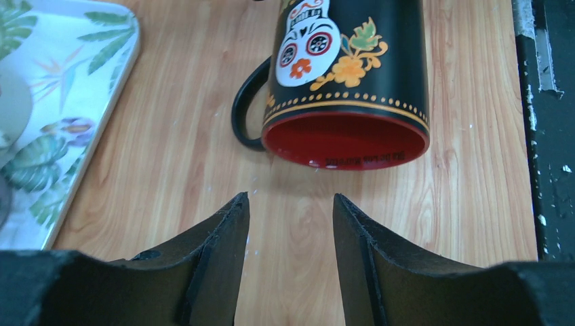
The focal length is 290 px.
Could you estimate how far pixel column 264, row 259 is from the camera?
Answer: about 9.0 inches
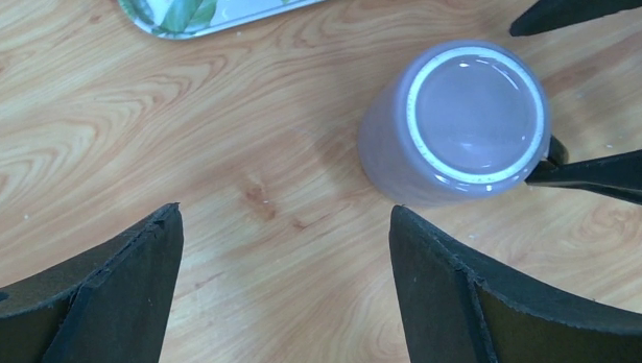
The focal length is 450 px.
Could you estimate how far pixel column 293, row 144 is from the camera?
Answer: about 12.1 inches
